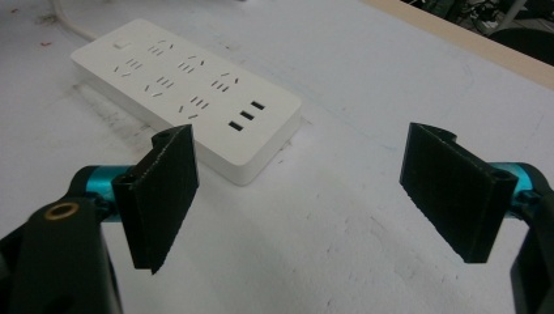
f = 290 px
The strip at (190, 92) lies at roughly 24.2 cm from the camera.
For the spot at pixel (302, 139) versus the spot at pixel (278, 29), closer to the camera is the spot at pixel (302, 139).
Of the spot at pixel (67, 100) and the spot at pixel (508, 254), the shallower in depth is the spot at pixel (508, 254).
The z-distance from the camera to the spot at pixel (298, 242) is 20.0 cm.
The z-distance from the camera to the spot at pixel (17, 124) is 25.4 cm.
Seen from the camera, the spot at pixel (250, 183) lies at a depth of 22.6 cm.
